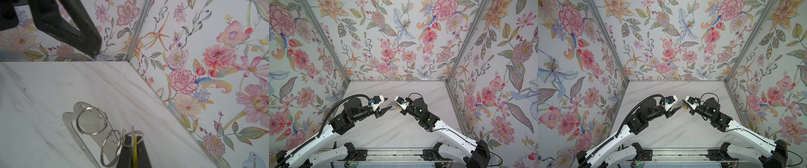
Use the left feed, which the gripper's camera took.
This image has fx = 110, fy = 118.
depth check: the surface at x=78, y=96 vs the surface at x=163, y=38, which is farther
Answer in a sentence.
Of the surface at x=78, y=96 and the surface at x=163, y=38, the one farther from the camera is the surface at x=163, y=38.
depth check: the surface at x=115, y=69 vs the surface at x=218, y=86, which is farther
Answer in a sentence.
Of the surface at x=115, y=69 and the surface at x=218, y=86, the one farther from the camera is the surface at x=115, y=69.
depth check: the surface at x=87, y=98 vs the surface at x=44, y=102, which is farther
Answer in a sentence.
Of the surface at x=87, y=98 and the surface at x=44, y=102, the one farther from the camera is the surface at x=87, y=98.
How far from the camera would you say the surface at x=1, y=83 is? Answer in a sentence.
From the lens, the surface at x=1, y=83 is about 39.1 cm away.
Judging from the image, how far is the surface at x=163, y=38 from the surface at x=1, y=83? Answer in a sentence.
The distance separating the surface at x=163, y=38 and the surface at x=1, y=83 is roughly 76.1 cm.
